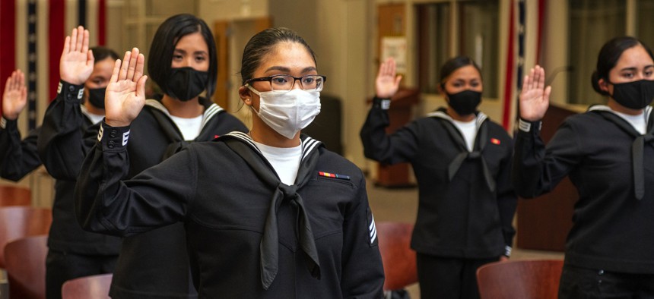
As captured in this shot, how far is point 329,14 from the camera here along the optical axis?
12.7 meters

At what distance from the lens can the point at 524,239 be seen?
24.4ft

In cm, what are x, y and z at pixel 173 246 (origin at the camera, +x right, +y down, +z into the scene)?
(-50, 32, 286)

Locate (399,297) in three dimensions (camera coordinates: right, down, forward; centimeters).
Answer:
(35, 72, 426)

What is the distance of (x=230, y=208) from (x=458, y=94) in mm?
2338

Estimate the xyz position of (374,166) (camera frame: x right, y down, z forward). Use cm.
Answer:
(65, 23, 1203)

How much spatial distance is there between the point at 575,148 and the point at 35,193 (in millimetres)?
7894

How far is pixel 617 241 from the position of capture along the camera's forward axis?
3164 millimetres

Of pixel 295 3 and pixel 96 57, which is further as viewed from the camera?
pixel 295 3

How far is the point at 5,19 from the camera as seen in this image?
26.6ft

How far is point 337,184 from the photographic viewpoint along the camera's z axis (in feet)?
7.30

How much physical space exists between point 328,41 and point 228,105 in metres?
1.82

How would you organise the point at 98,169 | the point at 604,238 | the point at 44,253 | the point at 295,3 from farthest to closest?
1. the point at 295,3
2. the point at 44,253
3. the point at 604,238
4. the point at 98,169

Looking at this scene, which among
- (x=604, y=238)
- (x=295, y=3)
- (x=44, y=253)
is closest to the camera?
(x=604, y=238)

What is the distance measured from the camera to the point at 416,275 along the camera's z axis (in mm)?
4148

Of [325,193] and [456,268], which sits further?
[456,268]

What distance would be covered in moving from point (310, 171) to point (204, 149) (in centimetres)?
27

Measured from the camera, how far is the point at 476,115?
4.33m

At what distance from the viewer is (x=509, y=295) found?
3285mm

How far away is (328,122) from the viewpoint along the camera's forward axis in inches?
477

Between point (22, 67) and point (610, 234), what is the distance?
903 centimetres

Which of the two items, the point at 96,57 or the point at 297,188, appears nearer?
the point at 297,188

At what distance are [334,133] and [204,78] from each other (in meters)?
9.06
